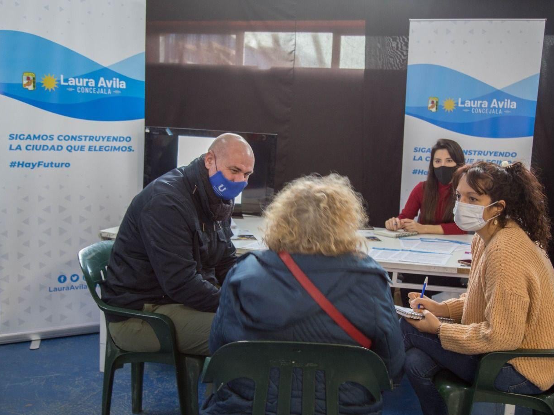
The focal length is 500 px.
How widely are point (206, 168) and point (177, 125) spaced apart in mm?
2362

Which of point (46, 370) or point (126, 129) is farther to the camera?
point (126, 129)

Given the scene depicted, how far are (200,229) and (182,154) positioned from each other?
1.44 metres

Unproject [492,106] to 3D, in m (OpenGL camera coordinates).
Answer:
(1.71, 0.81, -3.97)

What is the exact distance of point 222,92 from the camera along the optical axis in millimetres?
4388

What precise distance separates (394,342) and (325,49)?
3361 mm

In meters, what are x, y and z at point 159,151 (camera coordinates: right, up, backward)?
(-0.81, 0.39, -3.46)

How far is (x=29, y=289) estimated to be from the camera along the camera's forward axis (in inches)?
132

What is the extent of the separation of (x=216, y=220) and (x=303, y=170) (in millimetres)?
2274

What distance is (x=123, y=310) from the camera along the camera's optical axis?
6.58 ft

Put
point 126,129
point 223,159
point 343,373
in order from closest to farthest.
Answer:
1. point 343,373
2. point 223,159
3. point 126,129

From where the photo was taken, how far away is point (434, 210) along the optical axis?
11.3 feet

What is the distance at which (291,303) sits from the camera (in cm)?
132

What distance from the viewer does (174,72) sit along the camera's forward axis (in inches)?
173

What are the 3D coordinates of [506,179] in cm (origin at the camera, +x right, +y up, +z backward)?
(84, 10, -183)

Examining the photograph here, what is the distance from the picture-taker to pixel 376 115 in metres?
4.30

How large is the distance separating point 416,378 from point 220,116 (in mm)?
3078

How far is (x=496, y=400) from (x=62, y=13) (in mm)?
3259

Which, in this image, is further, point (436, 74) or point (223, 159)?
point (436, 74)

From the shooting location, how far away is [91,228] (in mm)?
3502

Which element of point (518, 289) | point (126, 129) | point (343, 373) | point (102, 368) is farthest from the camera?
point (126, 129)

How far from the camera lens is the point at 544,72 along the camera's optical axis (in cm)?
409

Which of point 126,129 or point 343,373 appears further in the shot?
point 126,129
